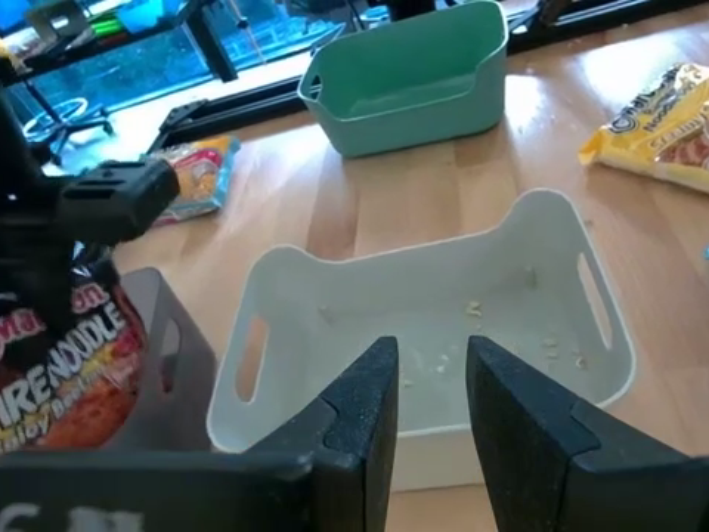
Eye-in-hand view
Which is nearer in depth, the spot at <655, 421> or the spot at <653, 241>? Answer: the spot at <655, 421>
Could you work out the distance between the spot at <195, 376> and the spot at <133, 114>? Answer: 365.7 centimetres
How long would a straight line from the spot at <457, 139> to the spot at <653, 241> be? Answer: 22.1 centimetres
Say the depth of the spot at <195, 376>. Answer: 34.1 centimetres
